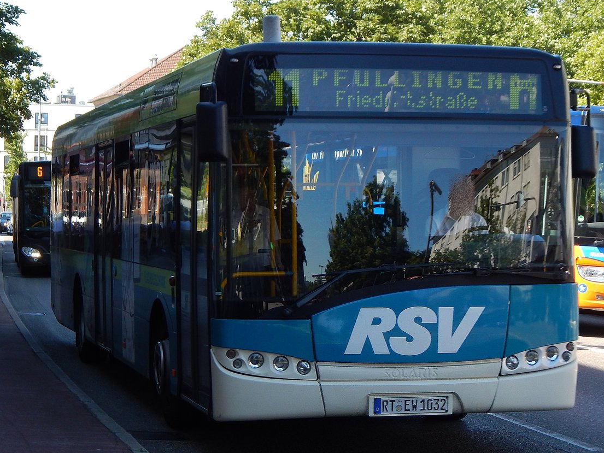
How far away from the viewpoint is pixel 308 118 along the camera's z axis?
6510mm

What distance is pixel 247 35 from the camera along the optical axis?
49.1 m

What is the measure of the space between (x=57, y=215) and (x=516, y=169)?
8563mm

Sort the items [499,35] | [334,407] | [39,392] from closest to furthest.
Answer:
[334,407] → [39,392] → [499,35]

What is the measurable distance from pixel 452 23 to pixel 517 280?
49626mm

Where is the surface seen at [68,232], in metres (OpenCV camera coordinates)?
(-2.99, 0.08, 12.88)

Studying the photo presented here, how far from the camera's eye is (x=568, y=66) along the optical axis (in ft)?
164

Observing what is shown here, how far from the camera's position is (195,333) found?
703cm

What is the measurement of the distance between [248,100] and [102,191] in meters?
4.54

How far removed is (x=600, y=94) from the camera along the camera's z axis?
129 feet

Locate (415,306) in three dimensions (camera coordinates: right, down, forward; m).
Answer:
(0.73, 0.51, 6.43)

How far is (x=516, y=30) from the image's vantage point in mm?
53568

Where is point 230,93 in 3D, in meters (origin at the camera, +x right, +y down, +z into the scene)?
(-0.46, -0.86, 6.48)

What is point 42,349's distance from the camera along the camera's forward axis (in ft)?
43.6

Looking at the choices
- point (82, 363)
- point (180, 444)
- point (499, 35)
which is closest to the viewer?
point (180, 444)

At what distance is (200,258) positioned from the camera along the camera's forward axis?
6896mm

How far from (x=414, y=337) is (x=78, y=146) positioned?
6.89 m

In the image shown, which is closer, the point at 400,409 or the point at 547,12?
the point at 400,409

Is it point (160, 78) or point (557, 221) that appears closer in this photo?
point (557, 221)

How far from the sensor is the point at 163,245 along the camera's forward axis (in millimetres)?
8048

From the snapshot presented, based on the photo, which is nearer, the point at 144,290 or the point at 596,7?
the point at 144,290

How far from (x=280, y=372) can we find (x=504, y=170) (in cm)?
199

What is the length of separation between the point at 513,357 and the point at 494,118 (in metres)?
1.59
